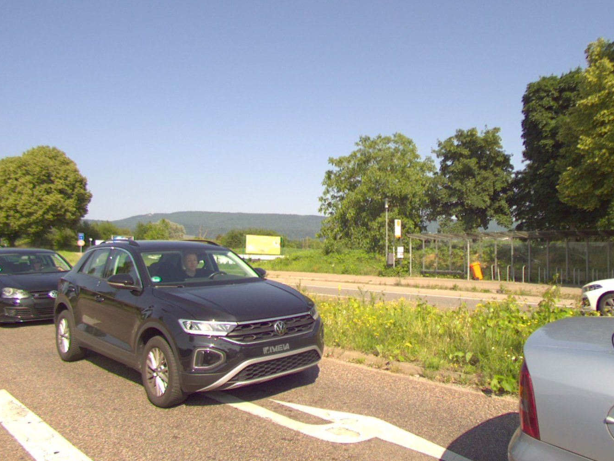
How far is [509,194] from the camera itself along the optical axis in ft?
101

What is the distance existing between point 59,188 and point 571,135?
231ft

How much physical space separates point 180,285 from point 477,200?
27.0 metres

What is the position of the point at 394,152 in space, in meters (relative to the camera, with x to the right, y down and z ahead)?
(7.19, -6.19, 37.08)

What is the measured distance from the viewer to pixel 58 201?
232 feet

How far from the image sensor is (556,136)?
26820mm

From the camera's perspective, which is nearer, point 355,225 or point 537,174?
point 537,174

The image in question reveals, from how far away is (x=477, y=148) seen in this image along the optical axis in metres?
31.3

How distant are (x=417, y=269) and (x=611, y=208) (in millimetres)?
12971

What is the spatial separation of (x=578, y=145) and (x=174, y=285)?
73.2 feet

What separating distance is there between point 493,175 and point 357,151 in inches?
422

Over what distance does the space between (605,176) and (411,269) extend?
11.5m

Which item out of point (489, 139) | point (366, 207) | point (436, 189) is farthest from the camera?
point (366, 207)

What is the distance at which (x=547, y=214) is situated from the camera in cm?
2829

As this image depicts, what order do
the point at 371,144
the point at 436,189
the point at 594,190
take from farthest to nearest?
1. the point at 371,144
2. the point at 436,189
3. the point at 594,190

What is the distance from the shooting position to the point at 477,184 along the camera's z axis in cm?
3023

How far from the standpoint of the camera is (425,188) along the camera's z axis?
32.8 meters

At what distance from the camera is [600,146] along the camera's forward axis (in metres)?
17.9

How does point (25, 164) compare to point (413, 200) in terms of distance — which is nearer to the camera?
point (413, 200)

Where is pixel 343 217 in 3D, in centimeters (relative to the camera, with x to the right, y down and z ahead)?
(288, -99, 3504)

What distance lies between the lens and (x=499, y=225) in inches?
1203

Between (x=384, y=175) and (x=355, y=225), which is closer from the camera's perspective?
(x=384, y=175)

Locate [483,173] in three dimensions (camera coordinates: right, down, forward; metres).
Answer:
(12.42, -3.86, 31.20)
